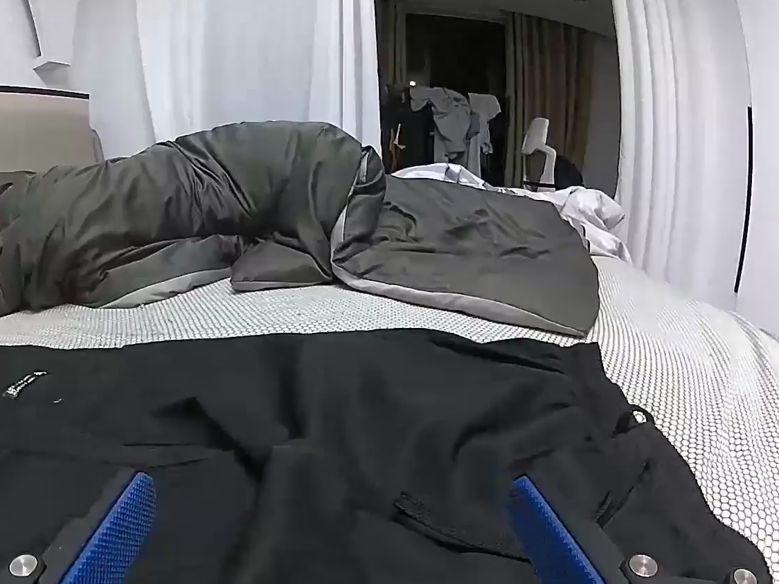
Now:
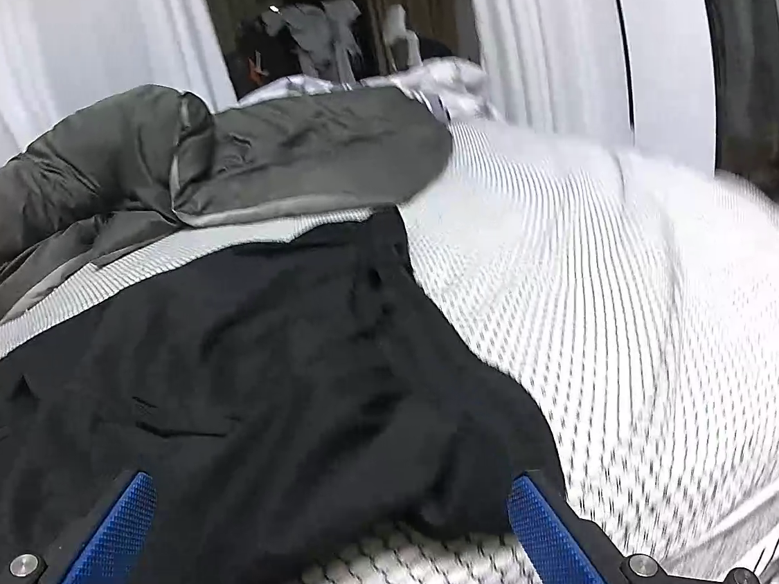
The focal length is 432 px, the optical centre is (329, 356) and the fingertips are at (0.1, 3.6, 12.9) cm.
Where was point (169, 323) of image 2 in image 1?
[393, 400]
